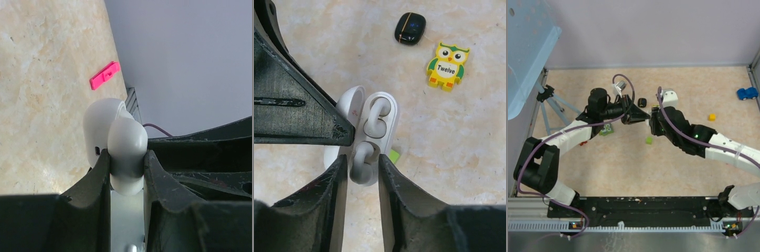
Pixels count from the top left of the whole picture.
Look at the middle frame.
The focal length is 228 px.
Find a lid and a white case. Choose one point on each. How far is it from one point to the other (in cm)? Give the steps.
Lid: pixel (350, 105), depth ≈ 13.7 cm
White case: pixel (389, 131), depth ≈ 15.2 cm
Difference across the image ≈ 3.0 cm
Depth difference = 15.2 − 13.7 = 1.5 cm
Total distance = √(difference across the image² + depth difference²) = √(3.0² + 1.5²) = 3.4 cm
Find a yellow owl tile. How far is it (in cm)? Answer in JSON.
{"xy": [447, 66], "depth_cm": 34.1}
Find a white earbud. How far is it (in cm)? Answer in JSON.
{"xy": [361, 170], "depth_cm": 14.8}
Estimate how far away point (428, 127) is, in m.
0.346
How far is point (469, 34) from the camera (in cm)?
36.3
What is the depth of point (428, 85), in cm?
35.9
